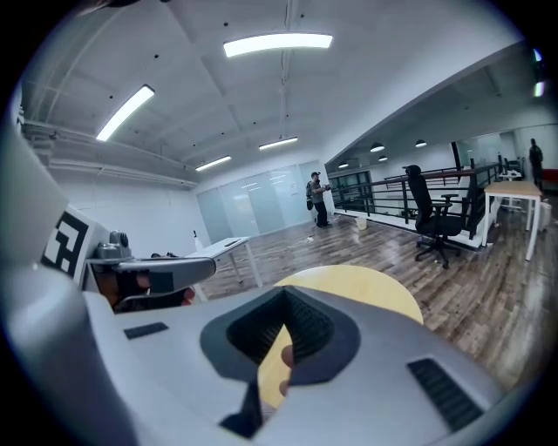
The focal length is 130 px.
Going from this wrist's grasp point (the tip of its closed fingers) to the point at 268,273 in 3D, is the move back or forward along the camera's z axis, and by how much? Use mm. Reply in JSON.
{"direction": "forward", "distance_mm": 2029}

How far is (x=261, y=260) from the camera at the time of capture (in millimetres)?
2744

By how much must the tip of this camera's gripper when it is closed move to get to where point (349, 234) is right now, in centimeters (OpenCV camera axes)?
(147.2, 26.9, 264.6)

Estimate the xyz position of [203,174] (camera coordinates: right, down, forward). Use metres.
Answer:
(-3.222, -1.848, 4.681)

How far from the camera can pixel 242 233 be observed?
196.78 inches

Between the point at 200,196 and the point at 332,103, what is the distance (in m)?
5.605

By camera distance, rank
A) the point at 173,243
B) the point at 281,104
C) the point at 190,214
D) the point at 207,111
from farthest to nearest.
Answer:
the point at 190,214, the point at 173,243, the point at 281,104, the point at 207,111

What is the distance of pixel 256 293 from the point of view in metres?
0.087

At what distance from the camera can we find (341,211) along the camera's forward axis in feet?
16.037

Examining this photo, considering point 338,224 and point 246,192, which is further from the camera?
point 246,192

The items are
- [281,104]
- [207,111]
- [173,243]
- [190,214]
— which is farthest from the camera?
[190,214]

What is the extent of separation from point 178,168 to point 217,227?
8.918 feet

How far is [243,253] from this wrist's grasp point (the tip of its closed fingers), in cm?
349.8

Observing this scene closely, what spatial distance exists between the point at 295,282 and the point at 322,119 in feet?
16.693

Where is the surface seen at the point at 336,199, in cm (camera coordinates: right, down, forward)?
(218.0, -85.0, 521.1)

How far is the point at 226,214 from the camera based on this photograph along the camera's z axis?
4887 mm

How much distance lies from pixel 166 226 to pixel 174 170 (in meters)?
2.005

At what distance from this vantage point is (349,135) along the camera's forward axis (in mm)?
2937

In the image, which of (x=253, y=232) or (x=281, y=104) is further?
(x=253, y=232)

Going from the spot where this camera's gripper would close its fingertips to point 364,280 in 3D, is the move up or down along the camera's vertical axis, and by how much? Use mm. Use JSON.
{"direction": "down", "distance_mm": 189}

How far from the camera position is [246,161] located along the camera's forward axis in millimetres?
4728

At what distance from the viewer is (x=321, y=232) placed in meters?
3.509

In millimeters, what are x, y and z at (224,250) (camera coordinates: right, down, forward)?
(-640, 327, 1341)

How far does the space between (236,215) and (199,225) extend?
158.6 centimetres

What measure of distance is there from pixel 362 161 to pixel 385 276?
18.475 ft

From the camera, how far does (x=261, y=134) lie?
4041mm

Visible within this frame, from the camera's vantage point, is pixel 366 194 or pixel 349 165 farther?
pixel 349 165
